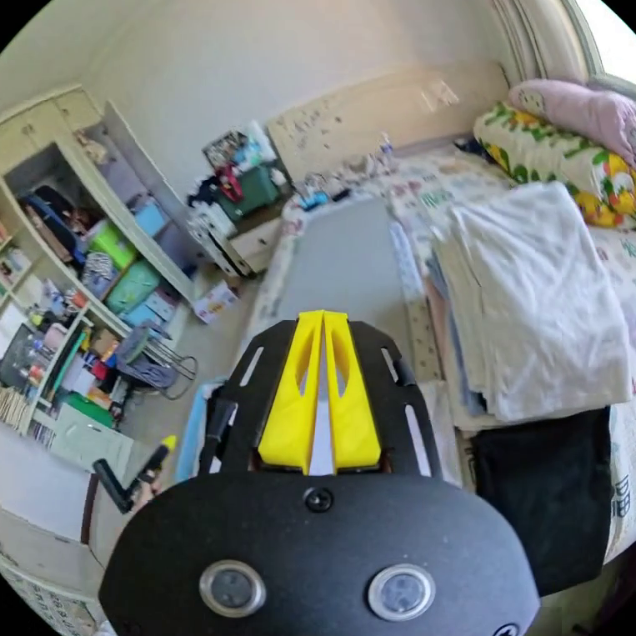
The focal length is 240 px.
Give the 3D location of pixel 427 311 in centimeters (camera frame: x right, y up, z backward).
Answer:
(41.7, 2.8, -85.1)

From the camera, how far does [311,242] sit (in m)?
1.631

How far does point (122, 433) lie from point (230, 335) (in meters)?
2.141

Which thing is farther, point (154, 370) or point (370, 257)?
point (154, 370)

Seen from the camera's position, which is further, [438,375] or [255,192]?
[255,192]

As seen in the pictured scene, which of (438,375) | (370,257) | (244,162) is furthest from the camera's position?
(244,162)

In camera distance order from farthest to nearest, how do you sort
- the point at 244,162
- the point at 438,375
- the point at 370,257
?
the point at 244,162, the point at 370,257, the point at 438,375

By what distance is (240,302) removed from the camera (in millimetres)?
2896

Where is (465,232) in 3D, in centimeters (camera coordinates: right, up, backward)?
(39.7, 23.6, -54.6)

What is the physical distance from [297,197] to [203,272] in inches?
88.77

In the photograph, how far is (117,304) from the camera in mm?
2407

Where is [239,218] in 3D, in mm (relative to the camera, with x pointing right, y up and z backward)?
(-968, 1223, -2706)

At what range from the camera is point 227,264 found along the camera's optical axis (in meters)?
2.964

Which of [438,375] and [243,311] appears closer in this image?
[438,375]

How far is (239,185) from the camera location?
7.786 ft

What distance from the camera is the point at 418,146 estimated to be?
6.992ft

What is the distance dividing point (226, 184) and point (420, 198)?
6.734ft

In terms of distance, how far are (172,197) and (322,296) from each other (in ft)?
10.772

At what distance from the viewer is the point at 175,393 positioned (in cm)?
235.3

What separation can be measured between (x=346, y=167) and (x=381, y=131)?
66.8 centimetres

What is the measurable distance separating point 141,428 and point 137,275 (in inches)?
77.40

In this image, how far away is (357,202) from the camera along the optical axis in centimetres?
177.8

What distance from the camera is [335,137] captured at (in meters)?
2.241
